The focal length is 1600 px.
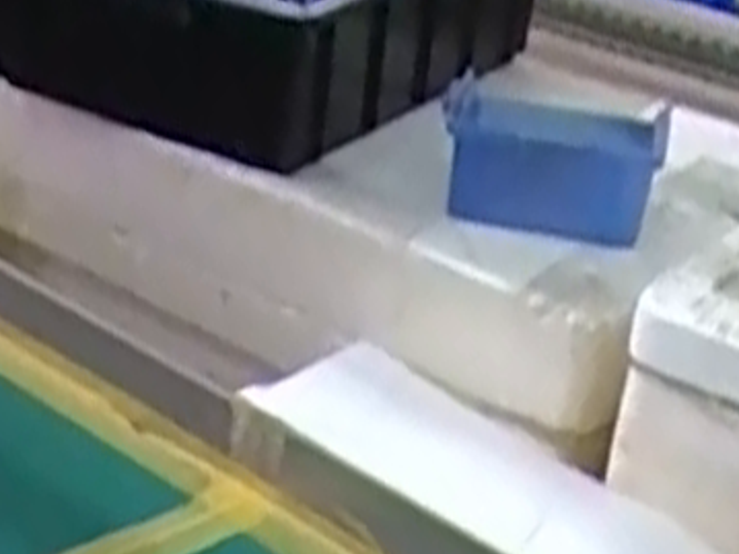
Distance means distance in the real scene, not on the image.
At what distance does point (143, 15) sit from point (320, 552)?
26.4 cm

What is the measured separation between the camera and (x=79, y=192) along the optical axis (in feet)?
2.64

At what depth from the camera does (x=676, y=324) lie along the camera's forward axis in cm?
60.8

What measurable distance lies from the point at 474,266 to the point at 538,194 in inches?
1.97

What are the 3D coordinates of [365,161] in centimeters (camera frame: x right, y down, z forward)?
(-0.2, -5.6, 77.2)

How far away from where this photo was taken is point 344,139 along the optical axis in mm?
784

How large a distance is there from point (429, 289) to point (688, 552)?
155mm

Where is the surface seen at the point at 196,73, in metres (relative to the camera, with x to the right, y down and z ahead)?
(-0.080, -0.094, 0.731)

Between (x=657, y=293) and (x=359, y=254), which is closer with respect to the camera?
(x=657, y=293)

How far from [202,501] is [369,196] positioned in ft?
0.63

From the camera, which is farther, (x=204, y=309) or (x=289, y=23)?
(x=204, y=309)

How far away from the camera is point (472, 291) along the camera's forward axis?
0.67 m

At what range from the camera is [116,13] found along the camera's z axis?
714 millimetres

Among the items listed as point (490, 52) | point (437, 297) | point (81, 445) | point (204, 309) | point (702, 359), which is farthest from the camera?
point (81, 445)

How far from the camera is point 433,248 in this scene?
0.68 metres

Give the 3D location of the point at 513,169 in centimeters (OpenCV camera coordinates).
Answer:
(6.3, -4.7, 70.2)

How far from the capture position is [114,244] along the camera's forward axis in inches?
32.14

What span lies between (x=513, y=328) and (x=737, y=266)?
0.10m

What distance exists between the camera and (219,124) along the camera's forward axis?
0.75 metres

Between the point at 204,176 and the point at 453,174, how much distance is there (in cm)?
13.0

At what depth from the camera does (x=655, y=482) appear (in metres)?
0.64

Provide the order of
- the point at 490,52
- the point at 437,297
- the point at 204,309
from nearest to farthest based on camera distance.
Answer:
the point at 437,297, the point at 204,309, the point at 490,52
